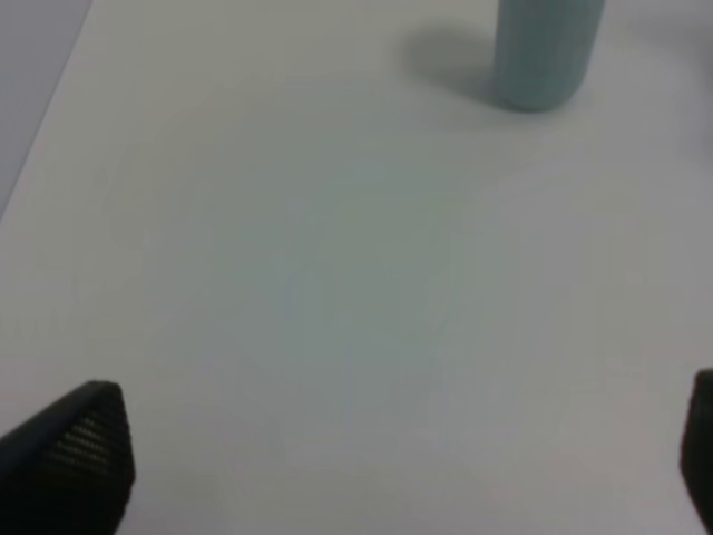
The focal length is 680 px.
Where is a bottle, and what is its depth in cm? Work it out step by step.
Location: (546, 38)
Opposite edges: (496, 50), (589, 57)
Size in pixels = √((589 - 496)² + (57 - 50)²) = 93 px
True size ≈ 5.9 cm
Distance from the camera = focal length × true size / size in pixels = 680 × 5.9 / 93 = 43.1 cm
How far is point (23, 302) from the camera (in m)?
0.40
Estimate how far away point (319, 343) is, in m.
0.37
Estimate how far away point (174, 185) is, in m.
0.45
